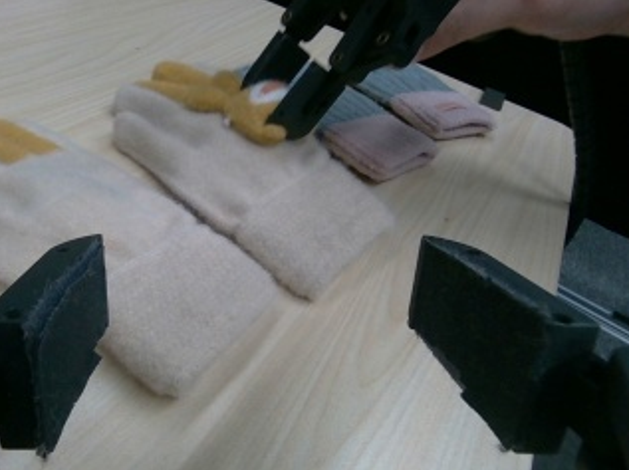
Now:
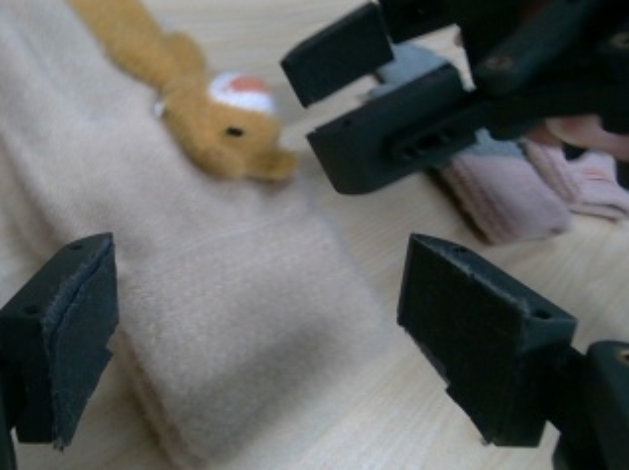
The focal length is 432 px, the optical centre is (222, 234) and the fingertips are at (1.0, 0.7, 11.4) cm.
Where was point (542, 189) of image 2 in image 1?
[407, 130]
